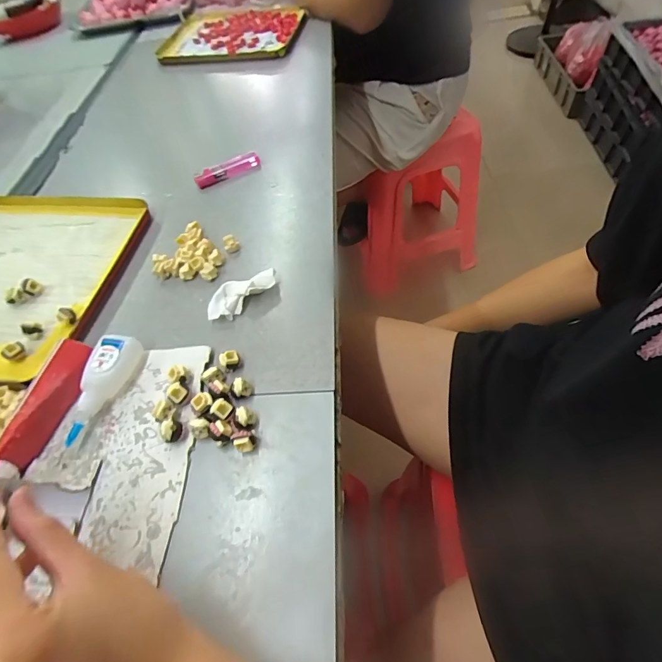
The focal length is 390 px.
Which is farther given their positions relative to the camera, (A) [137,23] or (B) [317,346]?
(A) [137,23]

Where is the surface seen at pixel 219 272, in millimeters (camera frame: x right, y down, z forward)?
(-109, -58, 388)

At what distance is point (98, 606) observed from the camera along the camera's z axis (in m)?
0.172

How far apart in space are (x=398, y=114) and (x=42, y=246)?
734 millimetres

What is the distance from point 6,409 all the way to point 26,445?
0.163 feet

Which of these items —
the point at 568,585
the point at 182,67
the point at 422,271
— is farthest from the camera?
the point at 422,271

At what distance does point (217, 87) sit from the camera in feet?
2.244

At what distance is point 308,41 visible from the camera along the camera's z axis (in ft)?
2.304

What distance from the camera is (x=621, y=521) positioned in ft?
1.627

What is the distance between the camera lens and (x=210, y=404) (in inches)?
11.44

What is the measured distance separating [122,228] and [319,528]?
1.218ft

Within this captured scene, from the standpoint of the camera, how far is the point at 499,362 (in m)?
0.388

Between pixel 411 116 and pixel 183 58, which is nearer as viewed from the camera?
pixel 183 58

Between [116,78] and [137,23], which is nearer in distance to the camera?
[116,78]

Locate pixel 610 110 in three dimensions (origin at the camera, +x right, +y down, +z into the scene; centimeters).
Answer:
(105.2, -83.0, 149.5)

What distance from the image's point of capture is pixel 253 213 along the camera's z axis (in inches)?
16.92

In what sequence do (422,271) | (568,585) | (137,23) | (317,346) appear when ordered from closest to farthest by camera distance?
(317,346)
(568,585)
(137,23)
(422,271)

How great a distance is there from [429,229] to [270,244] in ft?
4.115

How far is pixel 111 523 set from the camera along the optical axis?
0.258 meters

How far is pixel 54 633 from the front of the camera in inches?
5.94

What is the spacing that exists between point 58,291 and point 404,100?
0.787m

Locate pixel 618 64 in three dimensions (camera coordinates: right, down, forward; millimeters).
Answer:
(1027, -954, 1422)

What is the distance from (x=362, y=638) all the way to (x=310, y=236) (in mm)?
762
